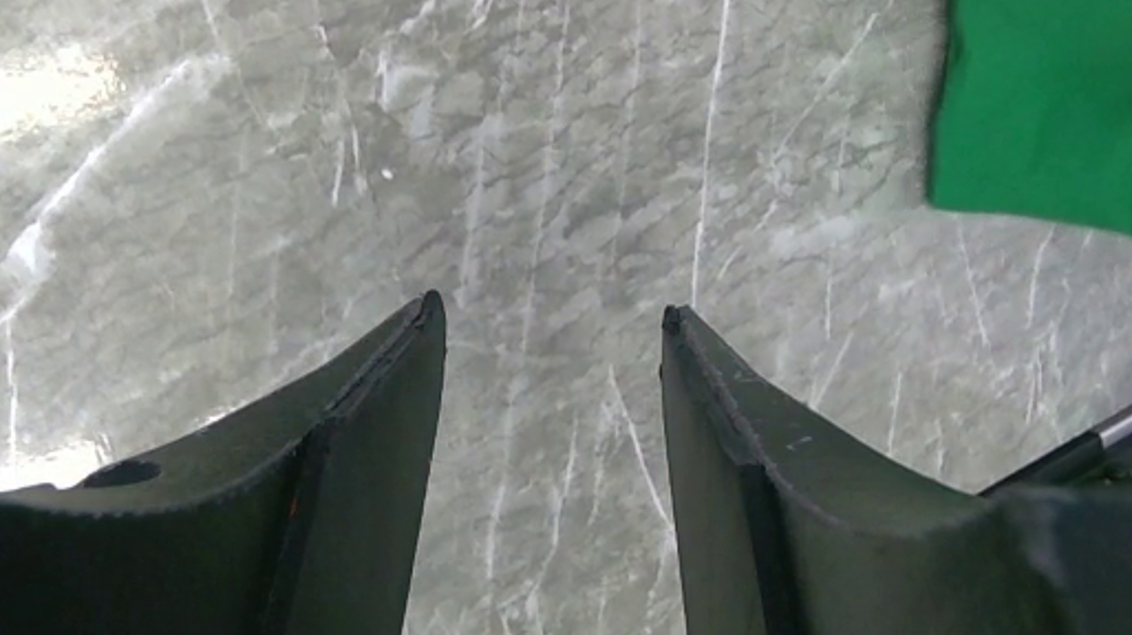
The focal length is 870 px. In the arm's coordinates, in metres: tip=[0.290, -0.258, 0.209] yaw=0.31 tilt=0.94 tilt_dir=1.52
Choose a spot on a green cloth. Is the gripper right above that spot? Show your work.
Green cloth: pixel (1122, 80)
Where the gripper would land: (353, 252)
Error right in the picture ≈ 0.310 m
Error up in the picture ≈ 0.074 m
Picture right, in the arm's axes = (cos(yaw), sin(yaw)) = (cos(0.31), sin(0.31)) = (0.952, 0.305)
Picture up, in the arm's axes = (-sin(yaw), cos(yaw)) = (-0.305, 0.952)
Move = error right · picture right + error up · picture up = 0.310 · (0.952, 0.305) + 0.074 · (-0.305, 0.952) = (0.273, 0.165) m
Target = tip + move = (0.290, -0.258) + (0.273, 0.165) = (0.563, -0.093) m
Distance to move = √(0.273² + 0.165²) = 0.319 m
Lined up (within 0.02 m)? 0.319 ≥ 0.02, so no
